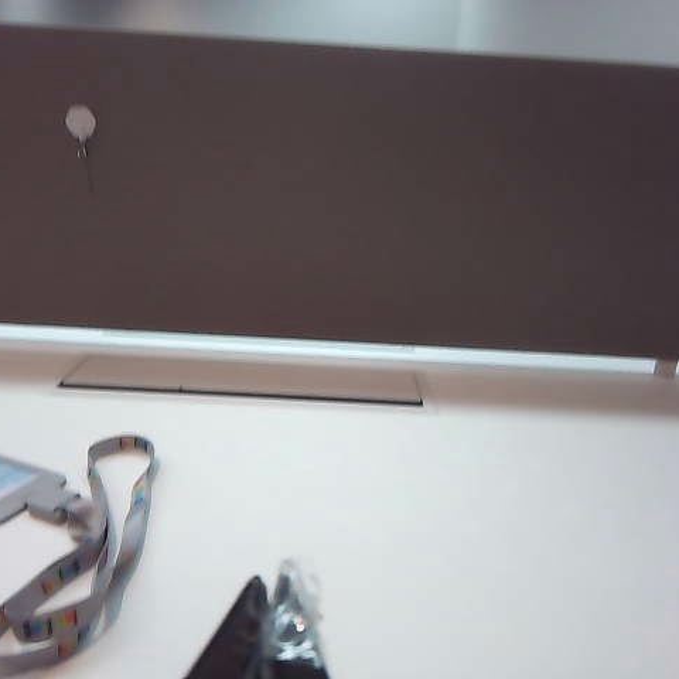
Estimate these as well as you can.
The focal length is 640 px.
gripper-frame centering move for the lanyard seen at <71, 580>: 14.9 cm to the left, 23.8 cm down.
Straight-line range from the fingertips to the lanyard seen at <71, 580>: 33.5 cm.
